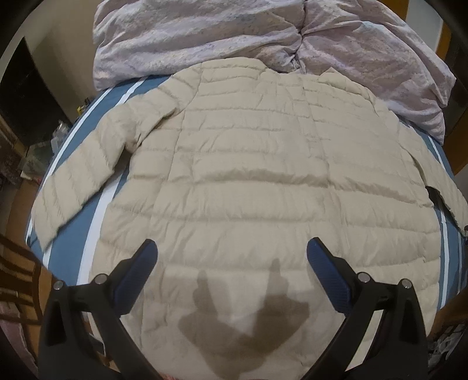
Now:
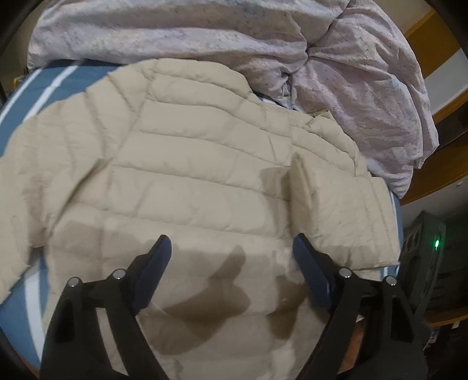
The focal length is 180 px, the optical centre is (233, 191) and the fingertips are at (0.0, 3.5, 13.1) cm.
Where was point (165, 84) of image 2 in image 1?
[210, 73]
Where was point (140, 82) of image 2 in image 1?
[194, 75]
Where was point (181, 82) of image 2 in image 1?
[219, 69]
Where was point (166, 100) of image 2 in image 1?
[213, 80]
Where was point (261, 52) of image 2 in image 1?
[265, 42]
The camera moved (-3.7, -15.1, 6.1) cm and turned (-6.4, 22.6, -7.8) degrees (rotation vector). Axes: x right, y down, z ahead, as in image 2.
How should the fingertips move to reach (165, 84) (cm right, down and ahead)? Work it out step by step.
In image 1: (210, 73)
Lens distortion: too large to triangulate
Depth ~ 18.1 cm
Right of the camera ~ -8.2 cm
Down from the camera ~ -13.0 cm
From the fingertips = (right, down, depth) - fingertips = (-8.2, -13.0, 18.1) - (0.0, 3.5, 13.1) = (-8.2, -16.5, 5.0) cm
Between the fingers? no
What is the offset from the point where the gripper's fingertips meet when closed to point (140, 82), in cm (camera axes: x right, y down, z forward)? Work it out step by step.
In image 1: (194, 75)
Lens distortion: too large to triangulate
Depth ~ 17.0 cm
Right of the camera ~ -11.4 cm
Down from the camera ~ -13.3 cm
From the fingertips = (right, down, depth) - fingertips = (-11.4, -13.3, 17.0) - (0.0, 3.5, 13.1) = (-11.4, -16.8, 3.9) cm
Between the fingers? no
